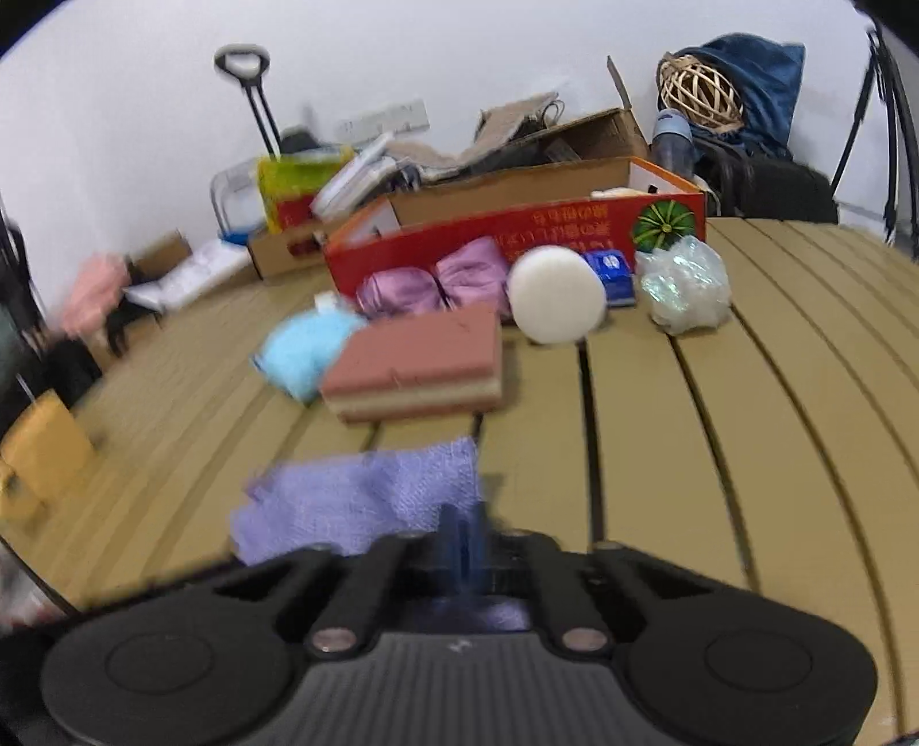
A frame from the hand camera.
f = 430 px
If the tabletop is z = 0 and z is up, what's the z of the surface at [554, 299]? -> 3 centimeters
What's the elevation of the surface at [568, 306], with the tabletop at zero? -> 2 centimeters
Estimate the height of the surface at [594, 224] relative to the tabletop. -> 5 centimeters
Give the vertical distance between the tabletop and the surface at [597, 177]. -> 5 centimeters
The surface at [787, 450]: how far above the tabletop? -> 0 centimeters
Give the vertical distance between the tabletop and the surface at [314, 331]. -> 4 centimeters
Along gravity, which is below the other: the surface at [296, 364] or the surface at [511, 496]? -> the surface at [511, 496]
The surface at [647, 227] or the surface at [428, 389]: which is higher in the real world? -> the surface at [647, 227]
